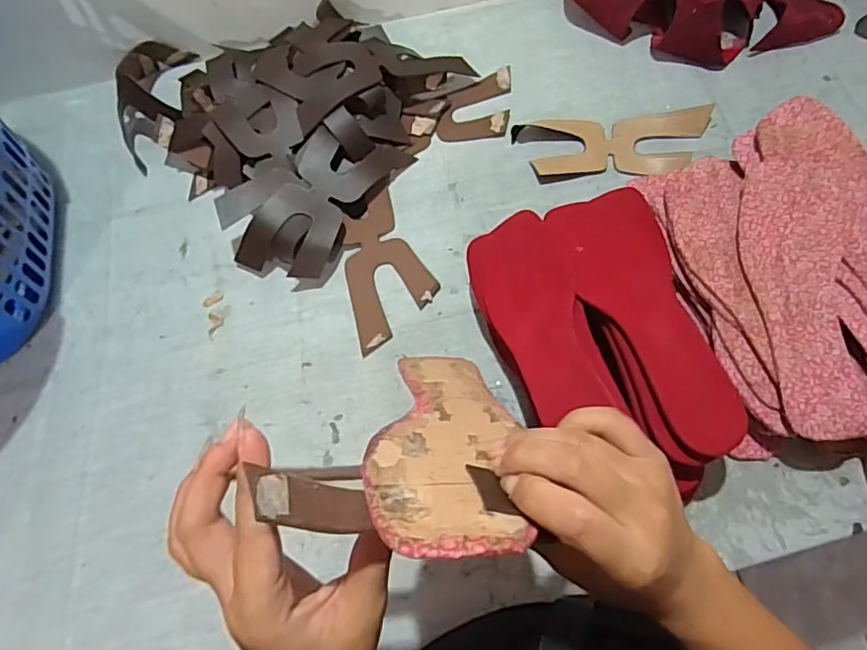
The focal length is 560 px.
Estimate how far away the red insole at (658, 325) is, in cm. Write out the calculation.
Edge pixels: (589, 202), (710, 461)
True size ≈ 23.6 cm
Apparent size = sqrt((710 - 589)^2 + (461 - 202)^2) = 286 px
Distance = focal length * true size / apparent size = 560 * 23.6 / 286 = 46.2 cm
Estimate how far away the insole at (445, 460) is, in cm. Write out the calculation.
Edge pixels: (449, 356), (449, 559)
True size ≈ 11.4 cm
Apparent size = 559 - 356 = 203 px
Distance = focal length * true size / apparent size = 560 * 11.4 / 203 = 31.4 cm
